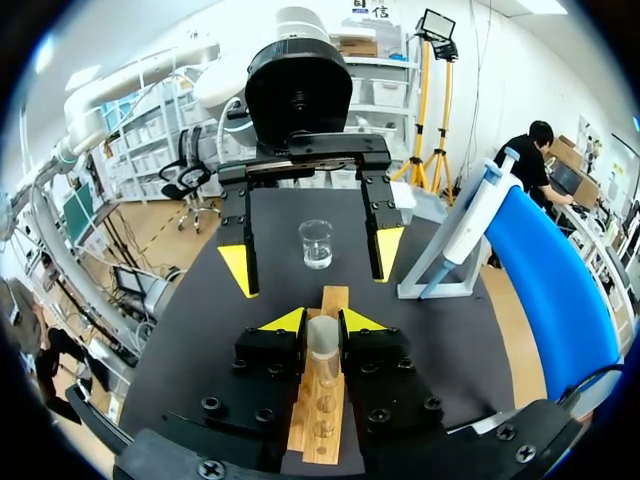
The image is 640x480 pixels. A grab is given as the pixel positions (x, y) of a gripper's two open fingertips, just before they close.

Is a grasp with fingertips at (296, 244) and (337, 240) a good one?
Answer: Yes

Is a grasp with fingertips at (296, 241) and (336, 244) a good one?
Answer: Yes

